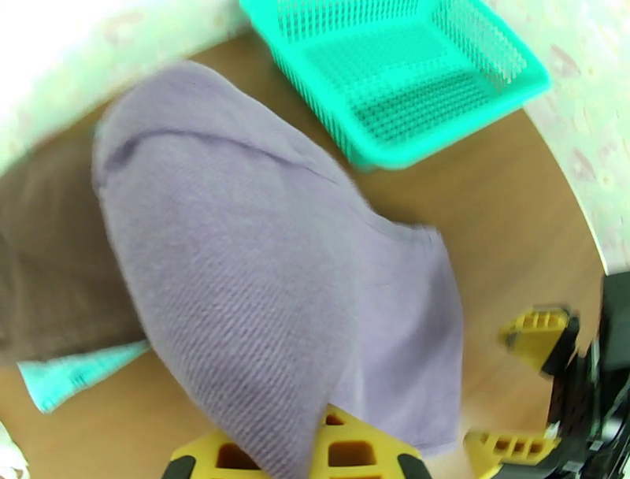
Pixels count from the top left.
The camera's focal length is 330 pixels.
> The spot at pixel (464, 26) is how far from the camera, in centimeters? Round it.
Around 36cm.
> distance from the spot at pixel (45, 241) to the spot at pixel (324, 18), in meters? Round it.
Around 0.41m, point to point.
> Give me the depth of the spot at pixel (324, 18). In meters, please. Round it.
Around 0.34m.
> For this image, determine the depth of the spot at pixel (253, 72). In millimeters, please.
Estimated at 364mm.
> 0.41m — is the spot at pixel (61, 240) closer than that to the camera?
yes
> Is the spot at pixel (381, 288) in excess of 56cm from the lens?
no
